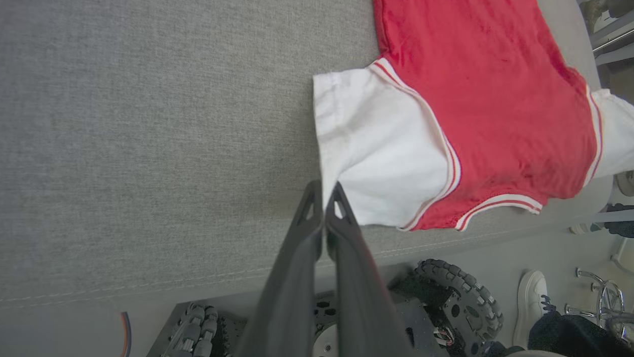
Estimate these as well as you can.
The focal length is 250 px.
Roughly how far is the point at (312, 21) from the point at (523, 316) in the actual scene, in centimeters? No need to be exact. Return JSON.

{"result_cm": 90}

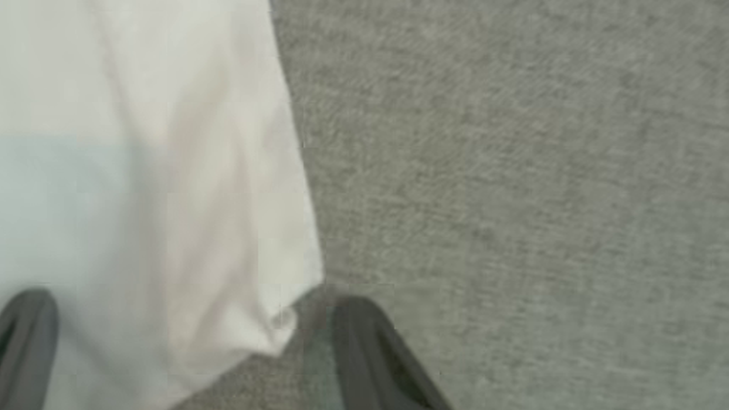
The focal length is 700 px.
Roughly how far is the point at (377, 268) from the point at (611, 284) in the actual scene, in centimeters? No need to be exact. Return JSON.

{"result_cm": 4}

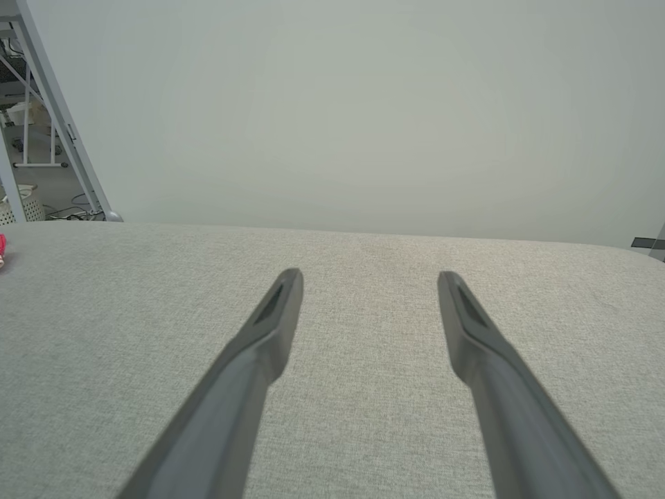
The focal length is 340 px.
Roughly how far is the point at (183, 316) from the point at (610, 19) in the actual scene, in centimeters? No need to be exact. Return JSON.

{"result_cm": 64}

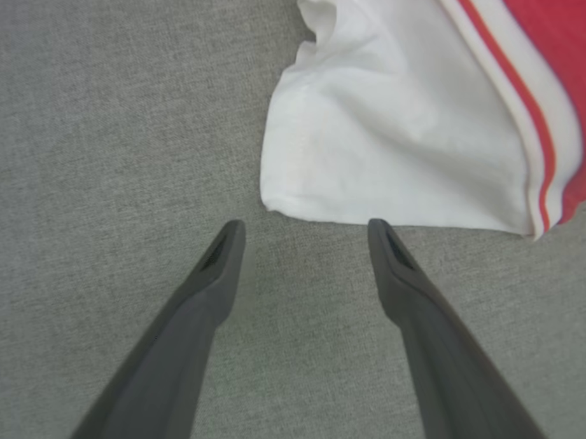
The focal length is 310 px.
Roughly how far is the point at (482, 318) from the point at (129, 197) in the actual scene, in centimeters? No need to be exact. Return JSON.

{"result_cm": 17}

